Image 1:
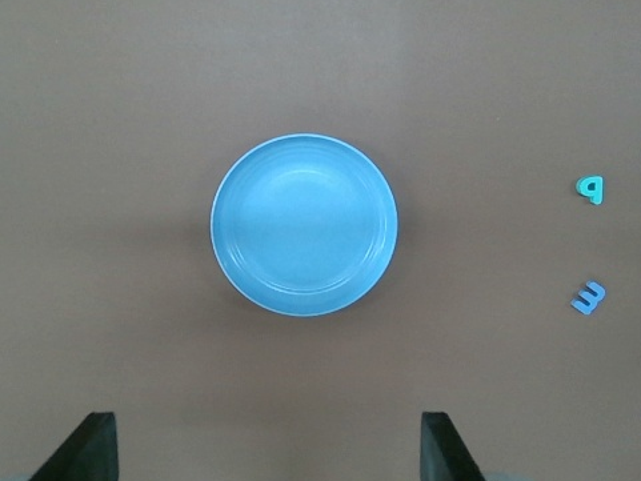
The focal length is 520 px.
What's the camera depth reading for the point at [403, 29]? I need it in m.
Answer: 0.532 m.
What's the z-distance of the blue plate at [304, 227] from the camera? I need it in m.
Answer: 0.564 m.
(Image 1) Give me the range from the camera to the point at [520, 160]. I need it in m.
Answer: 0.571 m.
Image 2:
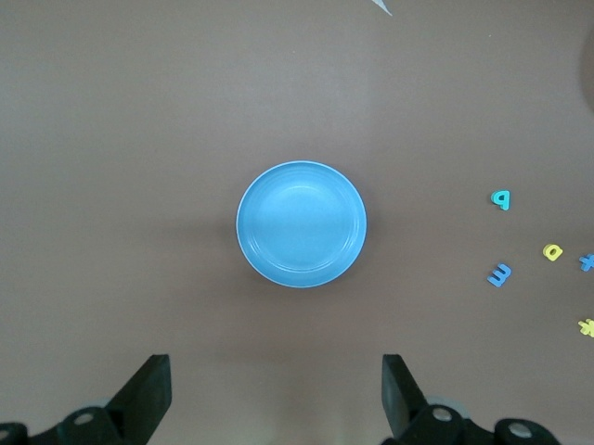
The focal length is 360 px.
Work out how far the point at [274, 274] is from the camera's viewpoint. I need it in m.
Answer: 0.569 m.
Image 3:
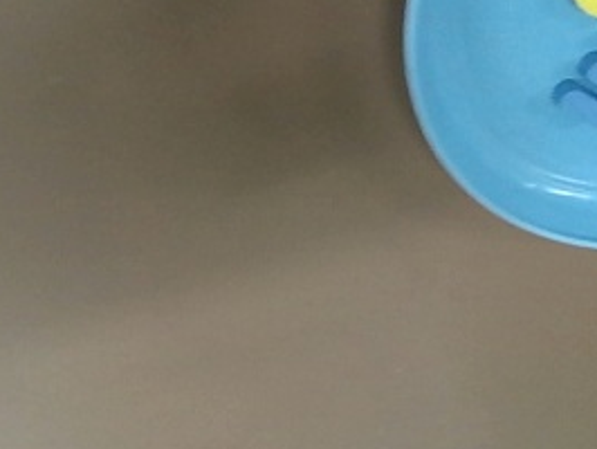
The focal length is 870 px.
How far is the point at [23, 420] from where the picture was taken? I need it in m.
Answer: 0.416 m.
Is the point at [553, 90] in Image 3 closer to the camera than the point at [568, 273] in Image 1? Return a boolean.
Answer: True
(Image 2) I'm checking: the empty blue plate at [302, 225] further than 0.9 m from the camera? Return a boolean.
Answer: False
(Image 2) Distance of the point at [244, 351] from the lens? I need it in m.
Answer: 0.617 m.
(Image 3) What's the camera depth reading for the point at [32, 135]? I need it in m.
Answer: 0.319 m.
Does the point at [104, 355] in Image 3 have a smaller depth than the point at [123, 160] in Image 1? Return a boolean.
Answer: True
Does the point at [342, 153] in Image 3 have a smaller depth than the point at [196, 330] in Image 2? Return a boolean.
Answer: True
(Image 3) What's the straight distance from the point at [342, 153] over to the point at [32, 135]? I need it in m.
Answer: 0.116 m.
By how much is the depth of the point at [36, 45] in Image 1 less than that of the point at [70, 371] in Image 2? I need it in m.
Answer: 0.103 m.
